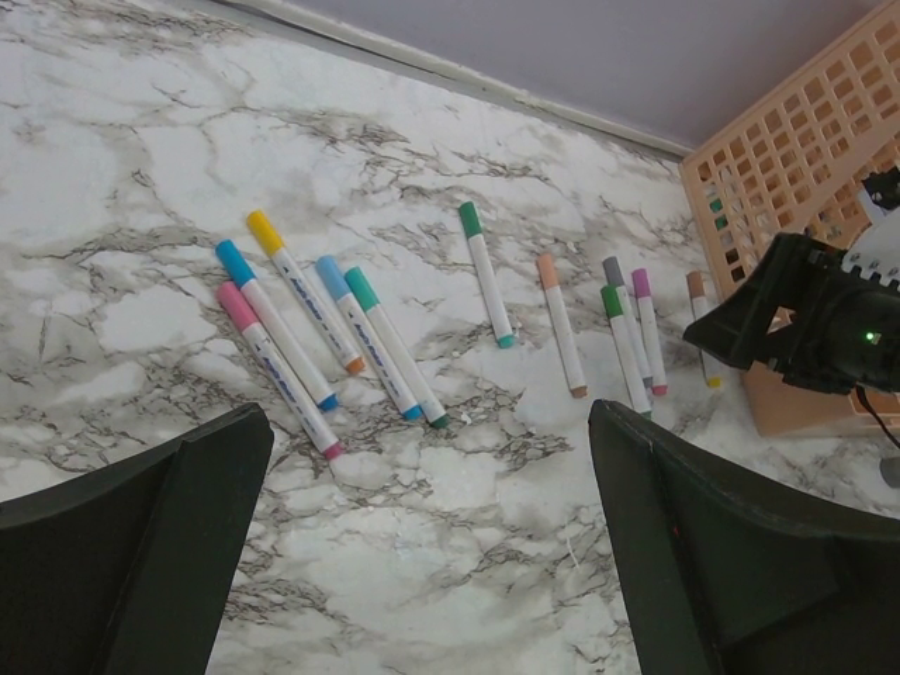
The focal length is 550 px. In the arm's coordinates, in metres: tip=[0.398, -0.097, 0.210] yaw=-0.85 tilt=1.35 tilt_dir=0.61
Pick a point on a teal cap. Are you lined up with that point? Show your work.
Teal cap: pixel (355, 277)
Going straight down, the gripper lands at: (279, 514)
Gap right in the image ≈ 0.028 m
Gap up in the image ≈ 0.154 m
Image right, in the arm's axes = (cos(yaw), sin(yaw)) = (cos(-0.85), sin(-0.85)) = (0.660, -0.751)
Image up, in the arm's axes = (-sin(yaw), cos(yaw)) = (0.751, 0.660)
Move = gap right × image right + gap up × image up = 0.028 × (0.660, -0.751) + 0.154 × (0.751, 0.660) = (0.134, 0.081) m
New position = tip + move = (0.398, -0.097) + (0.134, 0.081) = (0.532, -0.016) m
Distance to move = √(0.134² + 0.081²) = 0.157 m
Lined up (within 0.02 m)? 0.157 ≥ 0.02, so no
